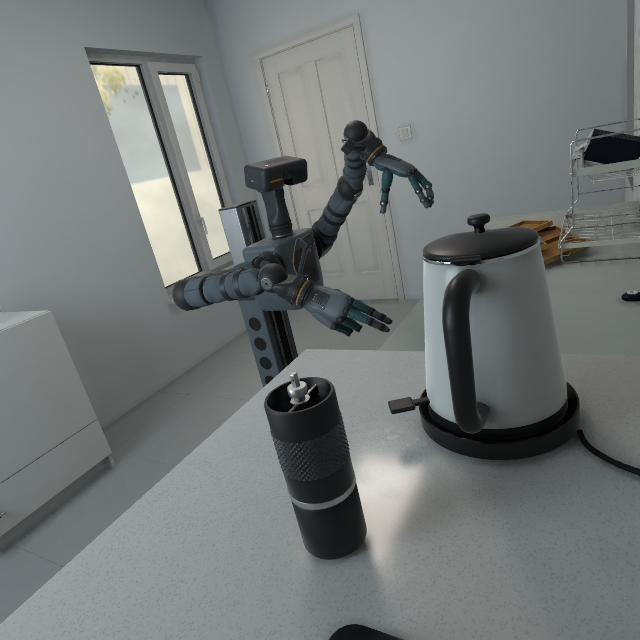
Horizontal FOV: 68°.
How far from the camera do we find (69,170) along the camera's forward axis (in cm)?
266.3

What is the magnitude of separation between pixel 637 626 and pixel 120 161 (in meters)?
3.236

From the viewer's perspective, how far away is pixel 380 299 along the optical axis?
3.962m

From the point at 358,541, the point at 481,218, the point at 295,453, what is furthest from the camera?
the point at 481,218

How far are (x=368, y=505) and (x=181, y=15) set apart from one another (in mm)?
3909

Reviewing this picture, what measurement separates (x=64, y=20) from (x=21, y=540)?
8.853ft

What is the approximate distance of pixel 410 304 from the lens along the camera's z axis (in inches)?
145.33

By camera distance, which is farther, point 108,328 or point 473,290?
point 108,328

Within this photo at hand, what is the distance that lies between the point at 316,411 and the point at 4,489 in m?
2.117

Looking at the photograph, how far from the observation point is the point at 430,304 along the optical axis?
0.512 m

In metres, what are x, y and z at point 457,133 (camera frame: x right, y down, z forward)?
(0.922, -1.251, 3.170)

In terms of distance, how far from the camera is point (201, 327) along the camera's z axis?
352.6 cm

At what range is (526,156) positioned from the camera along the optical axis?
9.951ft

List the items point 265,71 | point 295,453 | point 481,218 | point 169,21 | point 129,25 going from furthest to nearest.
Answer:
point 265,71
point 169,21
point 129,25
point 481,218
point 295,453

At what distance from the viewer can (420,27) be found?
3027 millimetres

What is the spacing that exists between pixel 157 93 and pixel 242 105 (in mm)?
763

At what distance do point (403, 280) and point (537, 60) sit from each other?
168.4 cm

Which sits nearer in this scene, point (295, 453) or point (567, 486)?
point (295, 453)

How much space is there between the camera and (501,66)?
290.6 cm

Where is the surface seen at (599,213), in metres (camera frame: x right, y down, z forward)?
(0.969, -0.369, 1.639)

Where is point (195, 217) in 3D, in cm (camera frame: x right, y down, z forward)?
(-94.2, -77.5, 357.6)

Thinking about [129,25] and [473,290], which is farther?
[129,25]

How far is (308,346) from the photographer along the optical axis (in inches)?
131.25
